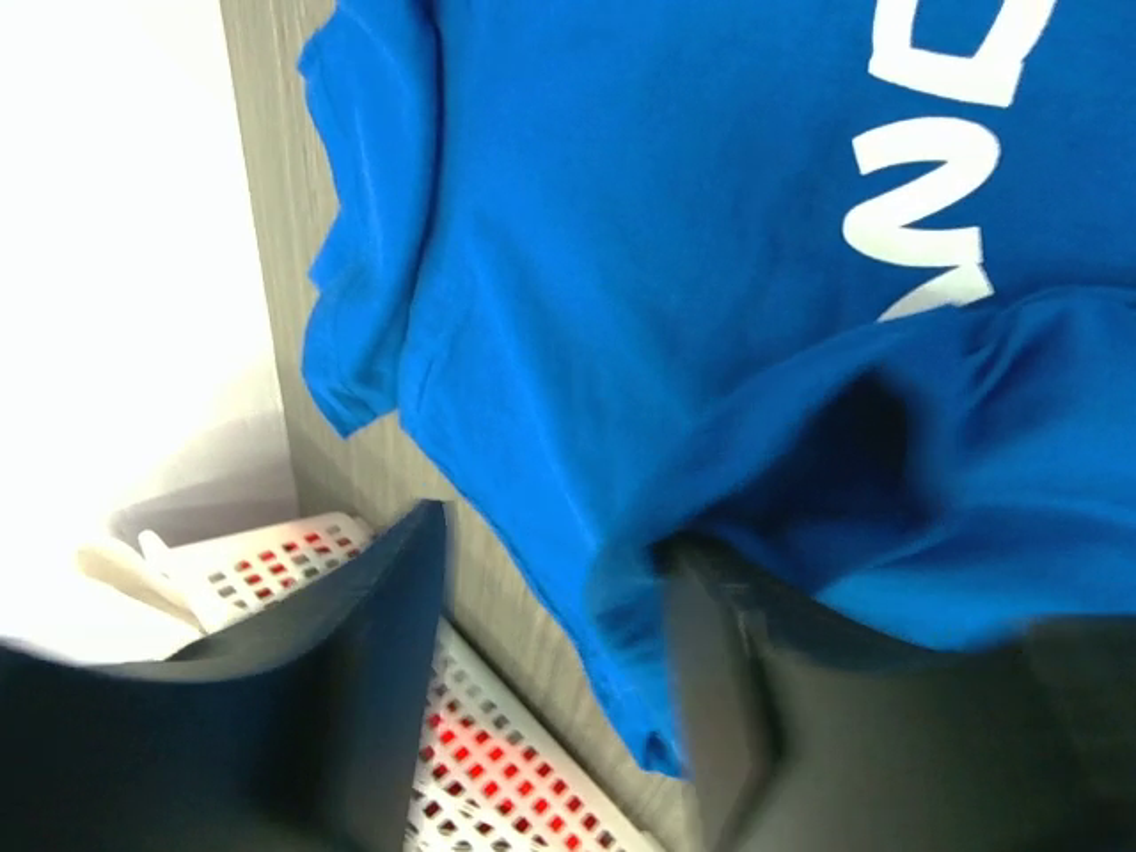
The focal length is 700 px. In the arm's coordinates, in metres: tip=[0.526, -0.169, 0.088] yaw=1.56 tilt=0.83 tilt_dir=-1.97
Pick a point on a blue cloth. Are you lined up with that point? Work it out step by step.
Blue cloth: pixel (632, 226)
Spot straight below the gripper: (724, 405)
Error right in the image ≈ -0.034 m
Error up in the image ≈ 0.041 m
Image right, in the arm's axes = (cos(yaw), sin(yaw)) = (cos(1.56), sin(1.56)) = (0.011, 1.000)
Image up, in the arm's axes = (-sin(yaw), cos(yaw)) = (-1.000, 0.011)
Move = error right · image right + error up · image up = -0.034 · (0.011, 1.000) + 0.041 · (-1.000, 0.011) = (-0.041, -0.034) m
Target = tip + move = (0.526, -0.169) + (-0.041, -0.034) = (0.485, -0.203) m
Length of the move = √((-0.041)² + (-0.034)²) = 0.053 m
Lined up (within 0.02 m)? 0.053 ≥ 0.02, so no
